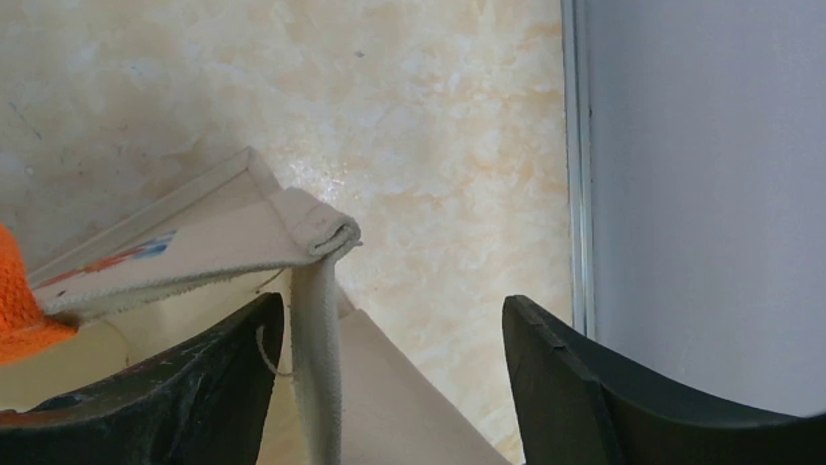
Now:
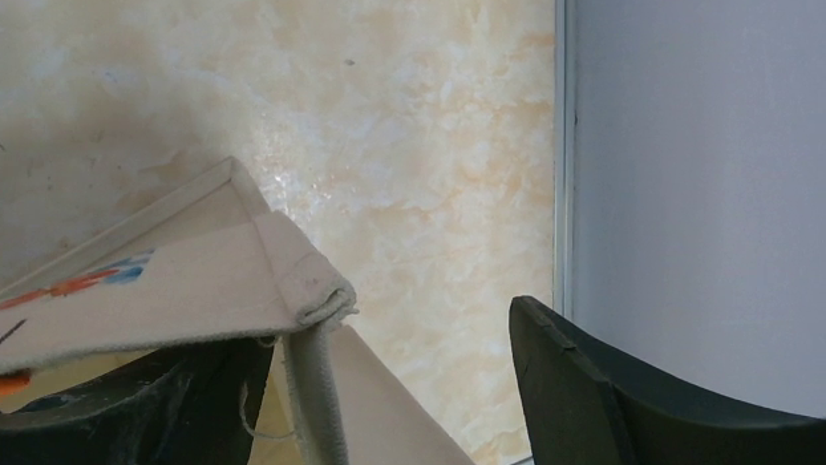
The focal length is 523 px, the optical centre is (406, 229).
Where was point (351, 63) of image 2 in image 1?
[361, 54]
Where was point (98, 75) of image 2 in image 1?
[125, 68]
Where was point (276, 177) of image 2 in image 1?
[291, 164]
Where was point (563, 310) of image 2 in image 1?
[583, 301]
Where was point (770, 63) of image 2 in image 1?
[778, 35]
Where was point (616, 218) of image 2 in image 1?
[634, 206]
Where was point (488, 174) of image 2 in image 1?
[499, 162]
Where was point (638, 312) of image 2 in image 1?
[659, 302]
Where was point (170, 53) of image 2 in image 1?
[190, 48]
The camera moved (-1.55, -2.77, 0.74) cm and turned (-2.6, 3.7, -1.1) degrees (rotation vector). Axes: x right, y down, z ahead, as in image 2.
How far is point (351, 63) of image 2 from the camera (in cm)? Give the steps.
In image 1: (361, 54)
Lens distortion: small
Without the rotation = (361, 54) rotated by (2.6, -3.7, 1.1) degrees = (329, 25)
Parallax in y = 25 − 63 = -38 px
Pixels from centre = 25 − 229 = -204 px
Depth = (focal length × move down − pixels from centre × move ahead) ÷ parallax = (523 × (-2.77) − (-204) × 0.74) ÷ (-38) = (-1448.71 − (-150.96)) ÷ (-38) = -1297.75 ÷ (-38) = 34.2 cm
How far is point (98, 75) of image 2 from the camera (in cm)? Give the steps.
In image 1: (125, 68)
Lens distortion: small
Without the rotation = (125, 68) rotated by (2.6, -3.7, 1.1) degrees = (78, 29)
Parallax in y = 29 − 75 = -46 px
Pixels from centre = 29 − 229 = -200 px
Depth = (focal length × move down − pixels from centre × move ahead) ÷ parallax = (523 × (-2.77) − (-200) × 0.74) ÷ (-46) = (-1448.71 − (-148)) ÷ (-46) = -1300.71 ÷ (-46) = 28.3 cm
